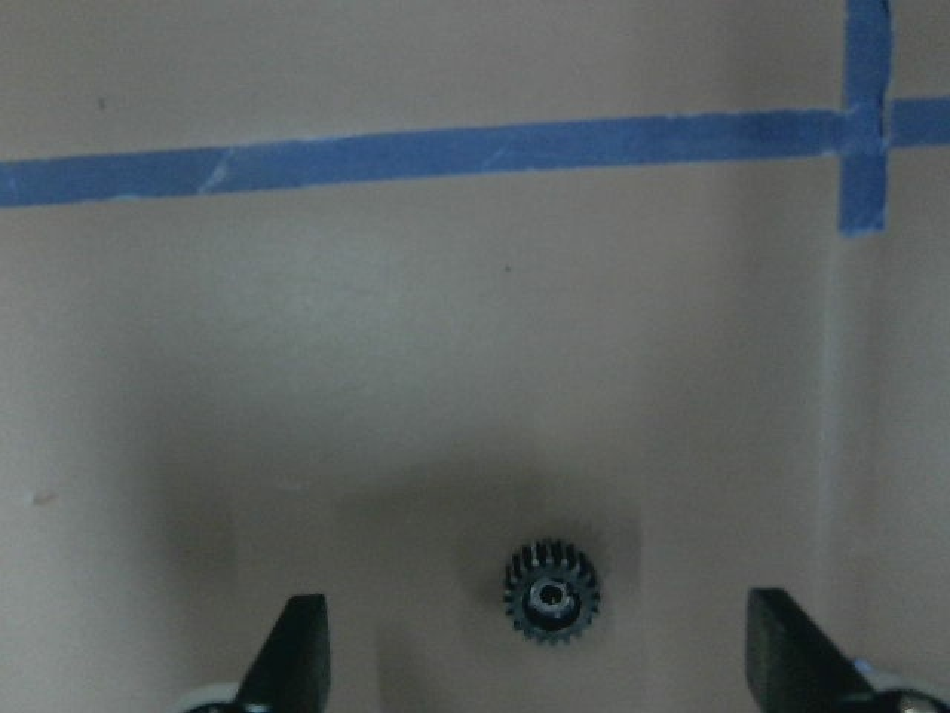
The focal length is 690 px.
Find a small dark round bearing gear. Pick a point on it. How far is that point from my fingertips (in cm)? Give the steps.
Where the fingertips would meet: at (532, 606), depth ≈ 16.0 cm
Small dark round bearing gear: at (552, 593), depth ≈ 15.9 cm
Ahead = object depth − fingertip depth = 15.9 − 16.0 = -0.1 cm
Right of the fingertips ≈ 0.5 cm
Down from the fingertips ≈ -0.3 cm
Total distance = √(ahead² + right² + down²) = √((-0.1)² + 0.5² + (-0.3)²) = 0.6 cm
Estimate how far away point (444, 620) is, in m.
0.169
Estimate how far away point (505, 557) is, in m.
0.166
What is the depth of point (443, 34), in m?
0.147
